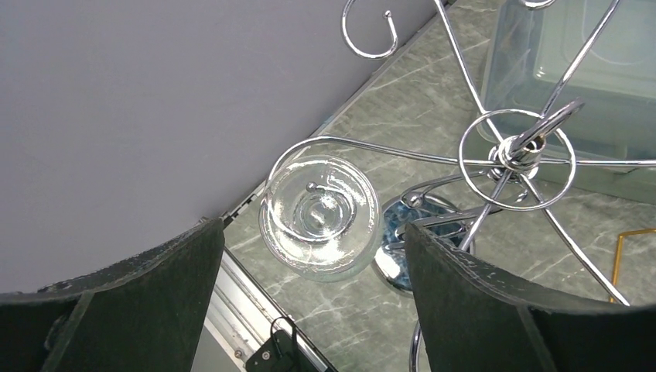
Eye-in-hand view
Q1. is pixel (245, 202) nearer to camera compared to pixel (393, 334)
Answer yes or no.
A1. No

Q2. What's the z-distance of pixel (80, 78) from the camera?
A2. 240 mm

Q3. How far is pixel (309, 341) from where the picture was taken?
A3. 454 mm

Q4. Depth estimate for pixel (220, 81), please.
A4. 344 mm

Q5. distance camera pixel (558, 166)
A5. 410 mm

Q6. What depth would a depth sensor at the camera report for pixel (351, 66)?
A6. 522 mm

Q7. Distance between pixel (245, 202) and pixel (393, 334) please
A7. 289 mm

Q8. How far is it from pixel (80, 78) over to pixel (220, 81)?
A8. 129 mm

